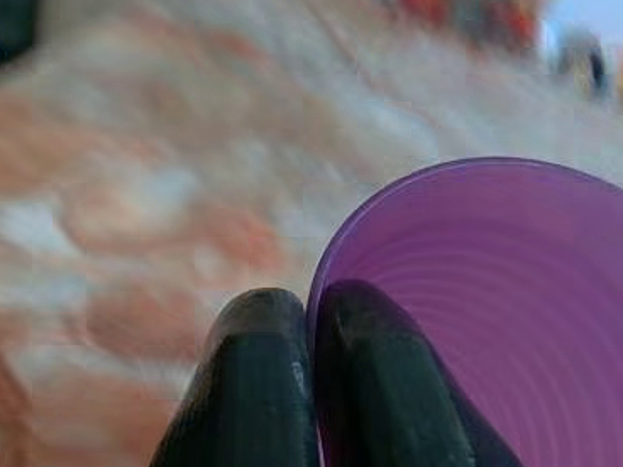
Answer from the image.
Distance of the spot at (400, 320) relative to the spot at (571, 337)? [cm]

6.9cm

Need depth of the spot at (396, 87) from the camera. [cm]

58.9cm

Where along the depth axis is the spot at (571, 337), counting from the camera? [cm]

13.8cm

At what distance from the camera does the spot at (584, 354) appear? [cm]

13.7cm

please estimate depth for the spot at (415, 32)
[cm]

80.5cm

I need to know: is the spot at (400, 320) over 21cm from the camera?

no

